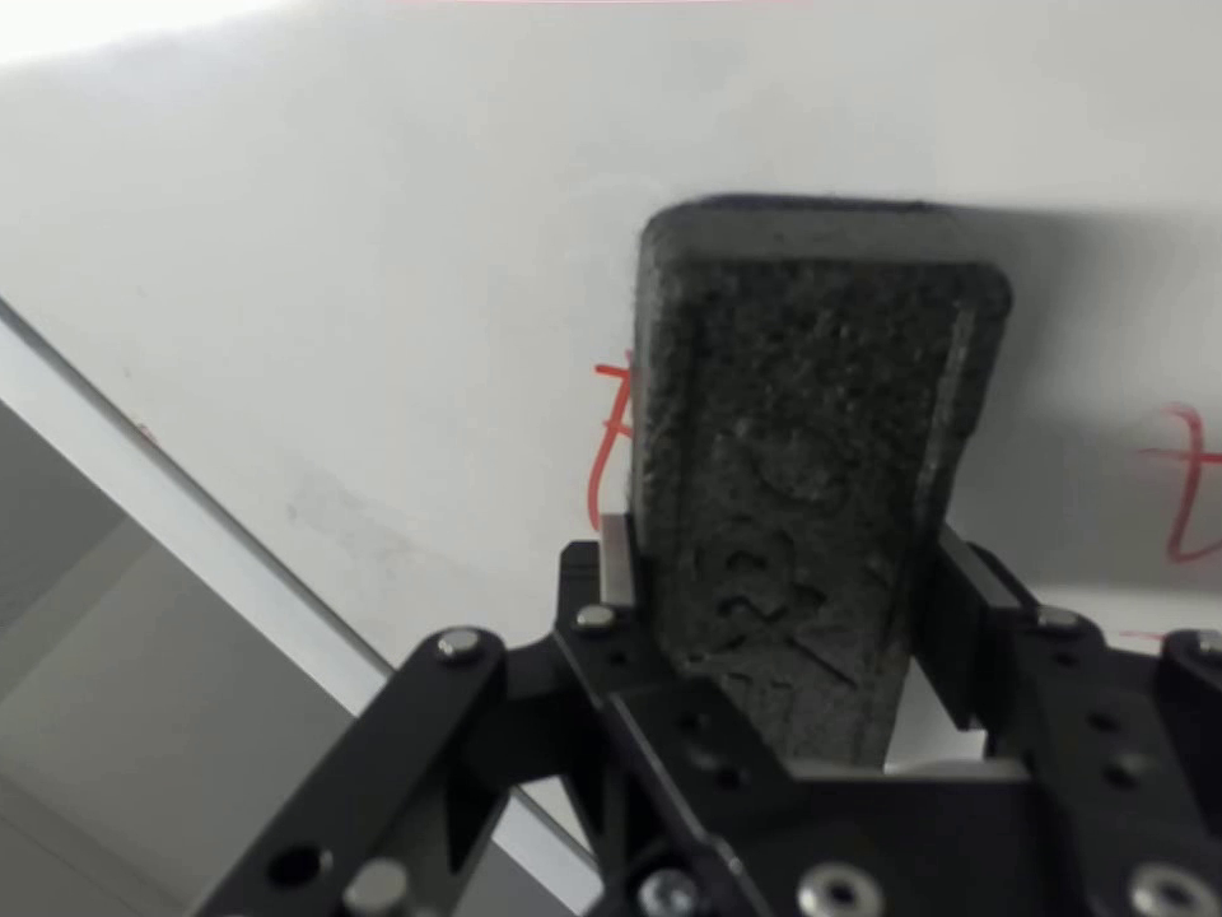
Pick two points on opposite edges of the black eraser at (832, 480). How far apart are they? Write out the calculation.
Real size ≈ 5.0 cm
Edge pixels: (632, 465), (951, 490)
Apparent size = sqrt((951 - 632)^2 + (490 - 465)^2) = 320 px
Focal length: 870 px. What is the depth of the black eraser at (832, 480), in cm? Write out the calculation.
Distance = focal length * real size / apparent size = 870 * 5.0 / 320 = 13.6 cm
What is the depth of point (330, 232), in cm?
17.2
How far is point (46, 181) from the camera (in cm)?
17.8
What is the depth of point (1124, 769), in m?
0.09
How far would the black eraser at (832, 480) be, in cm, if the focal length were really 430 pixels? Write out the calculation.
Distance = focal length * real size / apparent size = 430 * 5.0 / 320 = 6.7 cm
